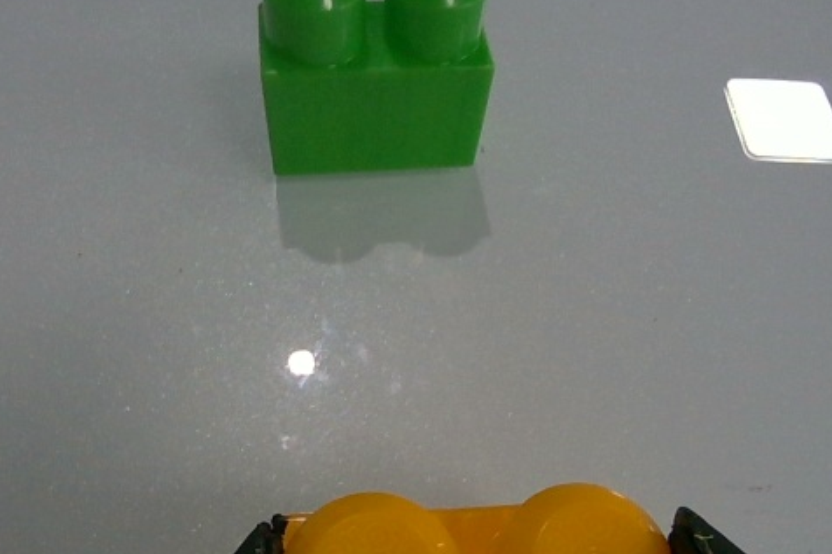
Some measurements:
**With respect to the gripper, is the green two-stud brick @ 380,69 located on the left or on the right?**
Left, I think.

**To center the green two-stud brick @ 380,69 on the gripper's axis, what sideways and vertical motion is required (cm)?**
You'd move 1 cm left and 5 cm up.

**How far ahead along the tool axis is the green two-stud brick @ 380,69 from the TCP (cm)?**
12 cm in the pointing direction.

